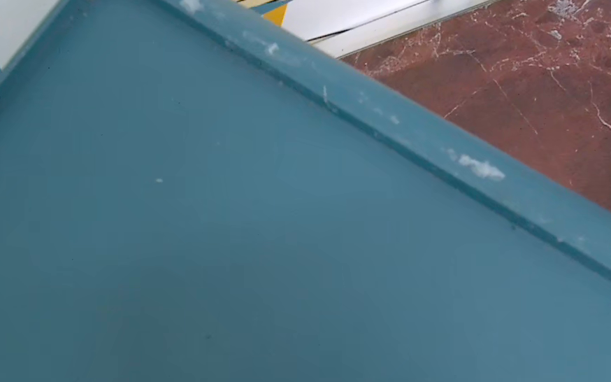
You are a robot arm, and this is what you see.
Looking at this photo, would you say the spot at pixel (400,374) is nearer to the camera than the spot at pixel (78,83)?
Yes
In this image, is the teal drawer chest at (258,219) over 20 cm away from the camera?
No
Please report the distance between the lens and the spot at pixel (466,239).
10.8 cm from the camera.
What's nearer the camera in this picture, the spot at pixel (217,62) or the spot at pixel (126,328)?
The spot at pixel (126,328) is nearer.
From this vantage point, how far off is the spot at pixel (347,125)?
That's 12.0 cm.
